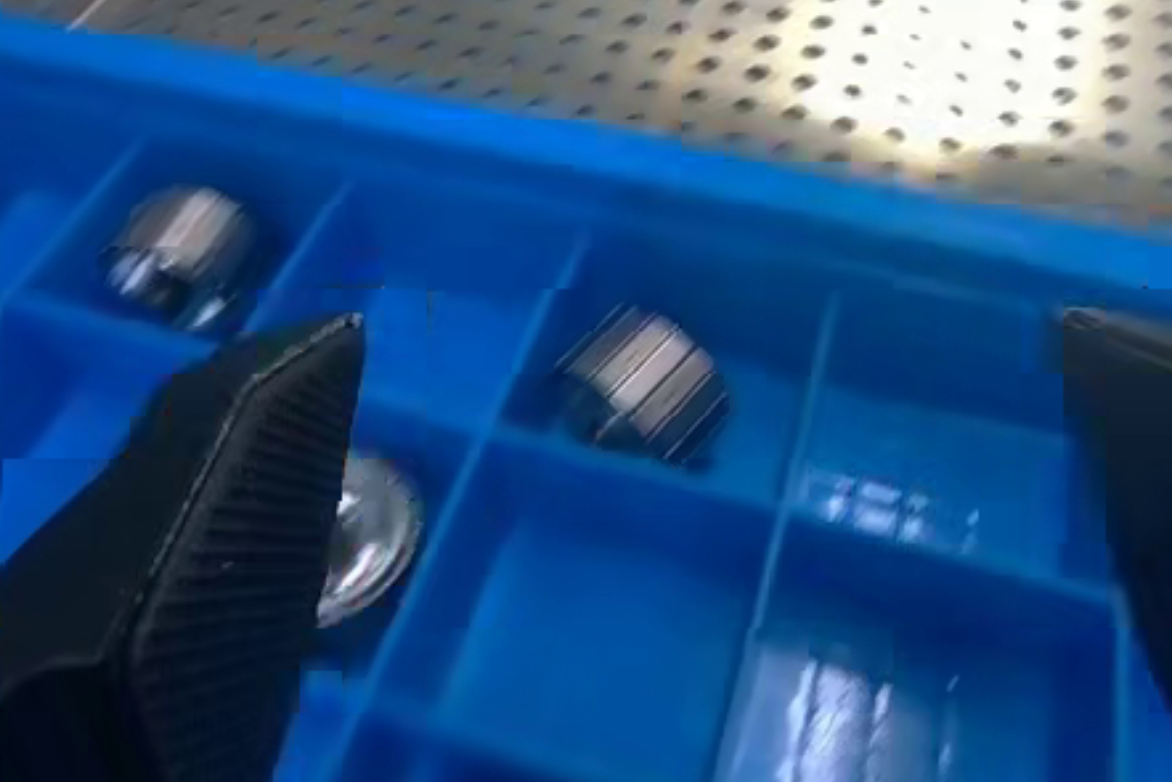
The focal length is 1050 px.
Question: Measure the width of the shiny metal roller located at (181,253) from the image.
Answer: about 1.2 in

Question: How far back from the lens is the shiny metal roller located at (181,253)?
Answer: about 9.3 in

